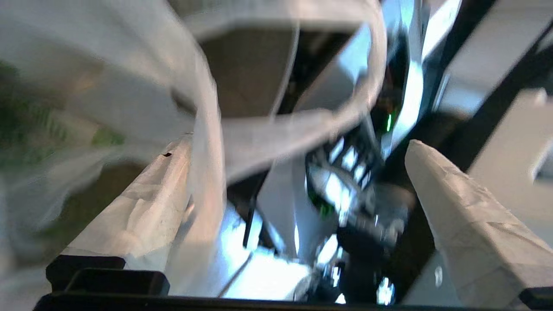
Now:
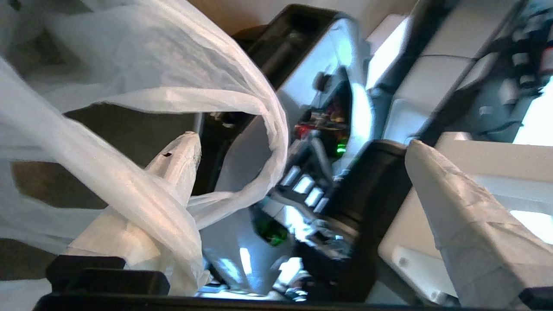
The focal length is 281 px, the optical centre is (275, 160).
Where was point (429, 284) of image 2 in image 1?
hidden
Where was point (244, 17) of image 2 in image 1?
out of view
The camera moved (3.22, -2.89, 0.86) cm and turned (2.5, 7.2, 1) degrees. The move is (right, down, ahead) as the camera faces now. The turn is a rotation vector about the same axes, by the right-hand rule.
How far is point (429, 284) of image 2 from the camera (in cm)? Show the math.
Match in image 1: hidden, so can't triangulate
Depth by eye ≈ 33.0 cm
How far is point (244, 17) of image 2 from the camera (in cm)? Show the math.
Match in image 1: out of view, so can't triangulate
Depth by eye ≈ 60.0 cm
